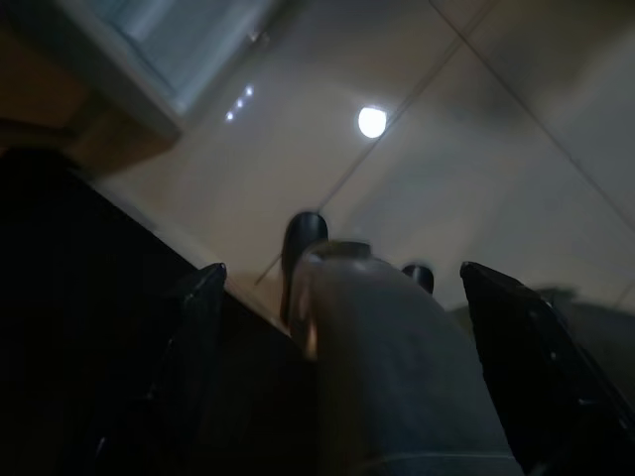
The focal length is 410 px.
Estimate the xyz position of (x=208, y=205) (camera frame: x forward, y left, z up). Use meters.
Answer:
(0.627, 0.176, 0.047)

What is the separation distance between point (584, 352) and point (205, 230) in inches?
23.55

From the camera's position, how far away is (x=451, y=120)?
0.682m

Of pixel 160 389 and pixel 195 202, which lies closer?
pixel 160 389

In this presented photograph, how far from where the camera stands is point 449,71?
688mm

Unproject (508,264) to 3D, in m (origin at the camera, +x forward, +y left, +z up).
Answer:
(0.717, -0.334, -0.051)

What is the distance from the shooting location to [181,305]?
84 millimetres

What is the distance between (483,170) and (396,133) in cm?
16.6

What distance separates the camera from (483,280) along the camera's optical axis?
0.102 m

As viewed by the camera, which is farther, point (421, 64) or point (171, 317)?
point (421, 64)

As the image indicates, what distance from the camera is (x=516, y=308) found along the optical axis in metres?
0.085

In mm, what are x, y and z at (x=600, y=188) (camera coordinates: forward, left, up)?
(731, -510, 86)

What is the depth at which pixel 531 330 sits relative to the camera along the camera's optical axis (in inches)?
3.09

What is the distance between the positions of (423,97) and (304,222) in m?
0.296

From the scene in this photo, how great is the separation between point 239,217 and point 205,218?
0.052 meters

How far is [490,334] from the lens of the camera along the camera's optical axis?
0.313ft

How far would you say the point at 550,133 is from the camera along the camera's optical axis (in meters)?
0.710

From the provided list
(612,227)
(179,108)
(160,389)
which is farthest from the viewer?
(612,227)

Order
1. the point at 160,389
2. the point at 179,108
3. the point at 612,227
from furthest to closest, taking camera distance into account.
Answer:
the point at 612,227
the point at 179,108
the point at 160,389

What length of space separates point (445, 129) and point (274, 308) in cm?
41.6

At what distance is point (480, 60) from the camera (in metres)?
0.670

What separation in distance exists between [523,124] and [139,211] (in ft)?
2.152

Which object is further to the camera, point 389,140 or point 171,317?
point 389,140
